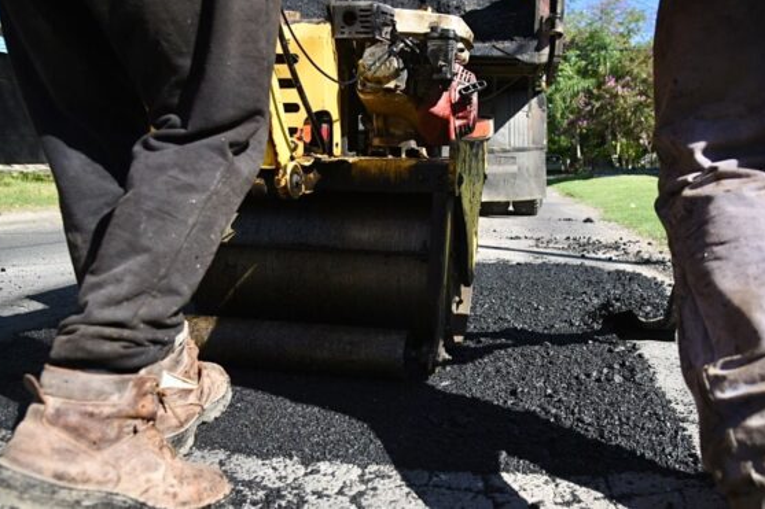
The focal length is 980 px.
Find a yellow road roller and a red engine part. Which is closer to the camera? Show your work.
Yellow road roller: pixel (357, 200), depth ≈ 279.9 cm
Red engine part: pixel (452, 110), depth ≈ 347.6 cm
Depths: 279.9 < 347.6
Closer: yellow road roller
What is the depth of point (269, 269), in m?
2.827
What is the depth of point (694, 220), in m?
1.821
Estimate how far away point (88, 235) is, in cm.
199.0
